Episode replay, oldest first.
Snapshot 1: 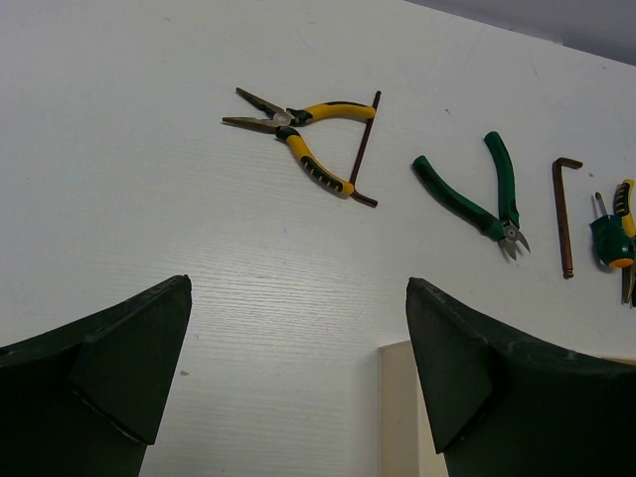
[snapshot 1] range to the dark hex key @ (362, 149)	42cm
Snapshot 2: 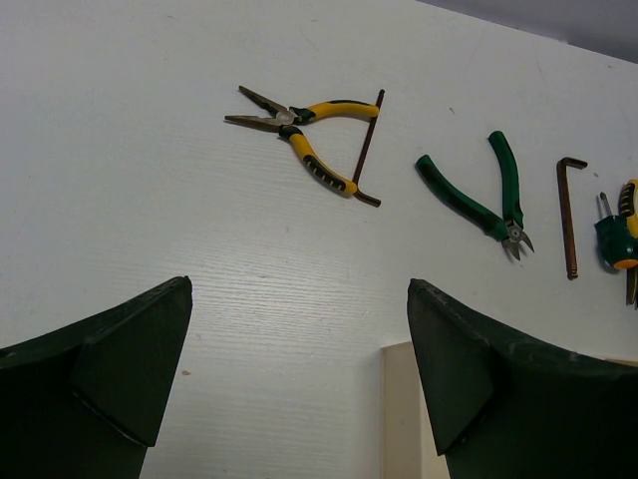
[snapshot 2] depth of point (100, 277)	32cm
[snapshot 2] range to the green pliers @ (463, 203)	41cm
